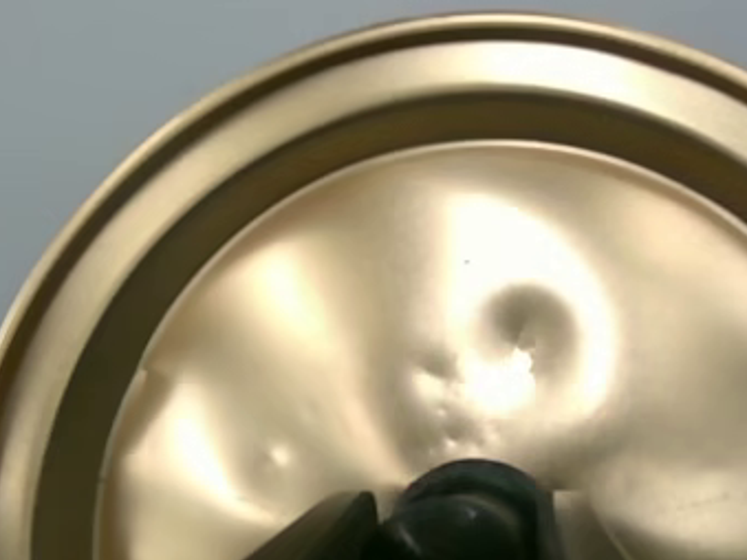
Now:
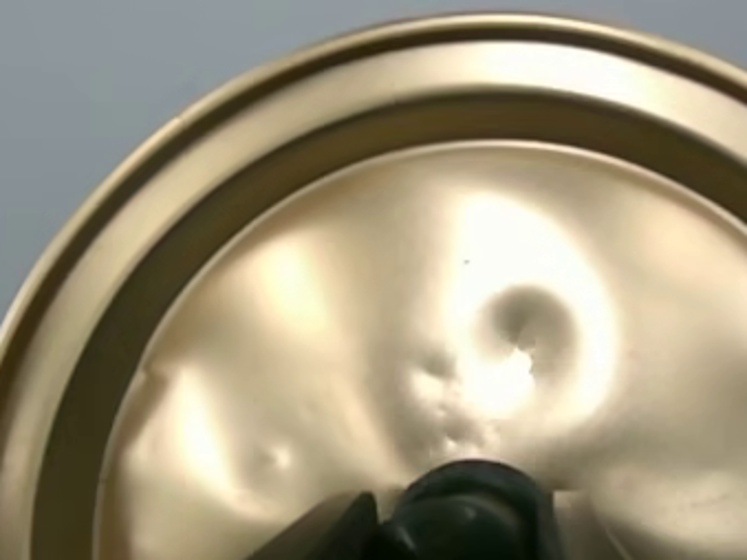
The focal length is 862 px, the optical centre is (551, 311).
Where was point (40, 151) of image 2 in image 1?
out of view
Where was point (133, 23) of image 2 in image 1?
[74, 74]
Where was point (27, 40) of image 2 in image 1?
out of view
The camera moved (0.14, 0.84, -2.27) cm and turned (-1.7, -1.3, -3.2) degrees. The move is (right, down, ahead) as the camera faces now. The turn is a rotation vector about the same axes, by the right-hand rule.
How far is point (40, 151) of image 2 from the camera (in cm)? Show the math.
Match in image 1: out of view, so can't triangulate
Estimated depth ≈ 39.2 cm
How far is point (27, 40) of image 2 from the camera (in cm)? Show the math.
Match in image 1: out of view, so can't triangulate
Estimated depth ≈ 37.2 cm
